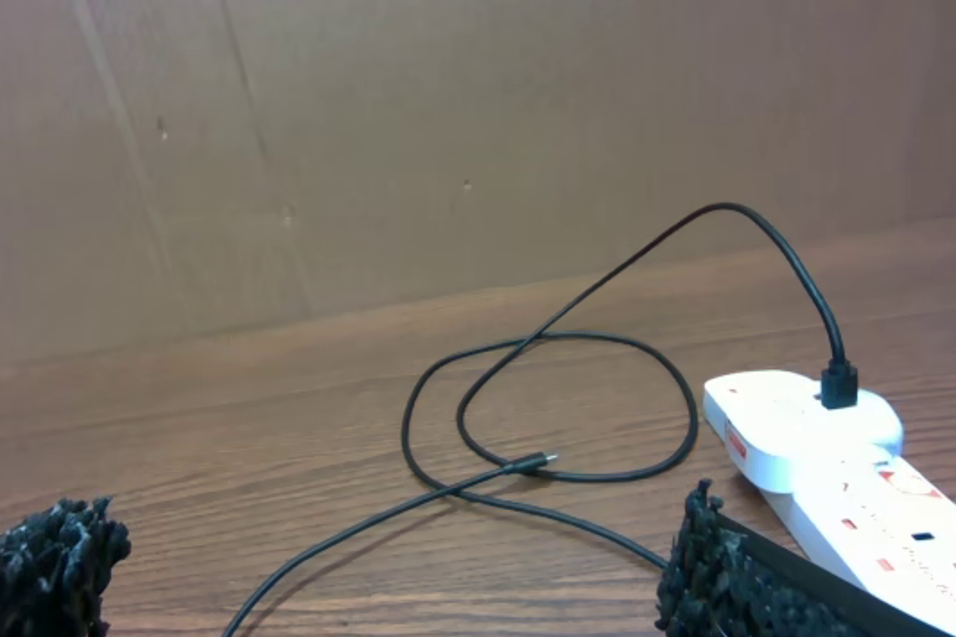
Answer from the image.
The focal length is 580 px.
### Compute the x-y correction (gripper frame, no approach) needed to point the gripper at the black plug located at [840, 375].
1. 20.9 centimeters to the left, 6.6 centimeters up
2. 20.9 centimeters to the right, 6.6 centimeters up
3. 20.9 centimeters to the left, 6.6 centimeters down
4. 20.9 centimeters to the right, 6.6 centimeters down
4

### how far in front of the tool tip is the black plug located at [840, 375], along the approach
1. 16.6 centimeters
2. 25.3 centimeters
1

